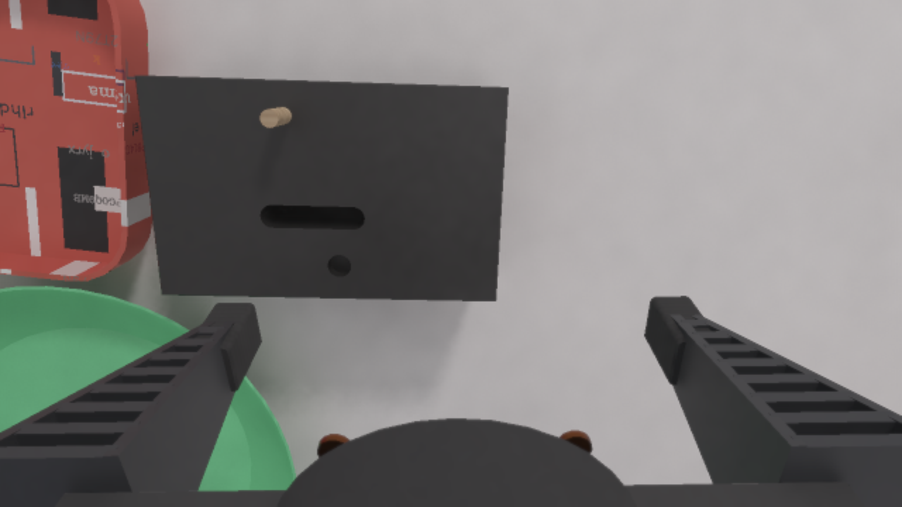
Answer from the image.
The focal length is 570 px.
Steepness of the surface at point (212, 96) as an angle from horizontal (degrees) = 0°
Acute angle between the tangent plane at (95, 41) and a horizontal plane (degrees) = 0°
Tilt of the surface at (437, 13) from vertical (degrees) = 90°
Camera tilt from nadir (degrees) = 17°
